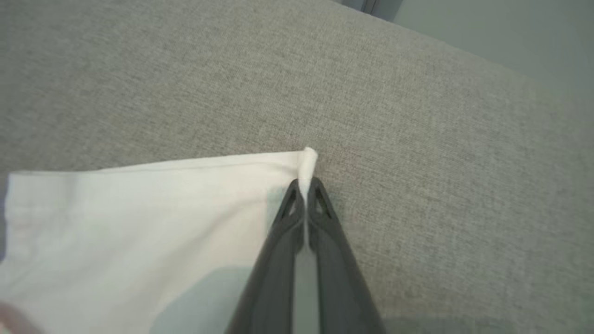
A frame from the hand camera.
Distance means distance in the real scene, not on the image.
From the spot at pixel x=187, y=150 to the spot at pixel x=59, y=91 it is 0.068 m.
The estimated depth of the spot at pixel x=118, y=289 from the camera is 0.080 m.
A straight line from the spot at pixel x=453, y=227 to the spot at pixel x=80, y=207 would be 0.152 m long.
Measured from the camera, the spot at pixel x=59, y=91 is 0.098 m away.
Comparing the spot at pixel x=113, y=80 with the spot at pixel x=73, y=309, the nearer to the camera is the spot at pixel x=73, y=309.
